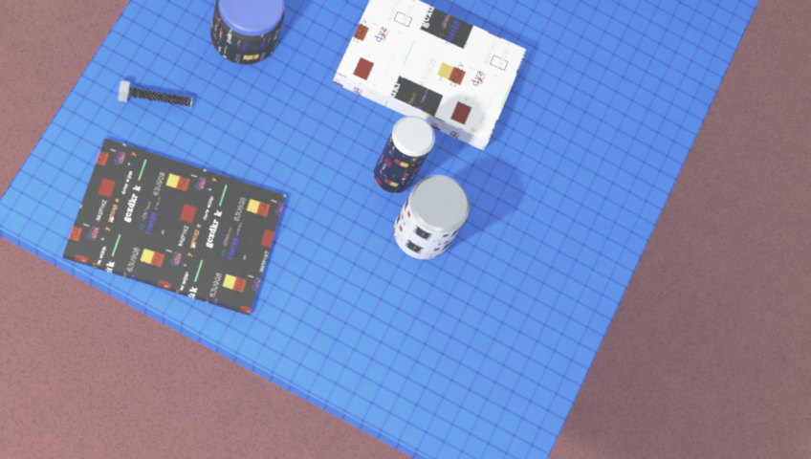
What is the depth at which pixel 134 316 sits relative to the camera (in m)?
2.729

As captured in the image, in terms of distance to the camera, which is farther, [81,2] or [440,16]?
[81,2]

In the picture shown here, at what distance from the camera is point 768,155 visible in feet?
10.053

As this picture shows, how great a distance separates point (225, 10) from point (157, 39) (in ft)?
0.405

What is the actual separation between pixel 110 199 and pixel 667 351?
1.182 meters

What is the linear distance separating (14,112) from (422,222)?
1.038 meters

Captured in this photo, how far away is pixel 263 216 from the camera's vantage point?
209.6cm

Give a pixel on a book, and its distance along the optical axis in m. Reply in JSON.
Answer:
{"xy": [430, 68], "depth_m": 2.196}

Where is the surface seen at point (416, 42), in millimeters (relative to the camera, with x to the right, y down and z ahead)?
(14, -244, 2205)

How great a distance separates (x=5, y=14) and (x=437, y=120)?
1016 mm

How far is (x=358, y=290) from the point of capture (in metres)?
2.104

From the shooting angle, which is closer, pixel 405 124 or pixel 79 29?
pixel 405 124

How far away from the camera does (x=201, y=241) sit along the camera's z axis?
2.069 meters

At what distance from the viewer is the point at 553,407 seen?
2.102 meters

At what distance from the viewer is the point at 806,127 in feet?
10.171

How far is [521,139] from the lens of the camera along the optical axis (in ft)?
7.285

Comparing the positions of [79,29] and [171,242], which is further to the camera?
[79,29]

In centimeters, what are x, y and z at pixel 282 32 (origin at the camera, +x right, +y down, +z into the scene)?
(-16.0, -25.6, 220.4)
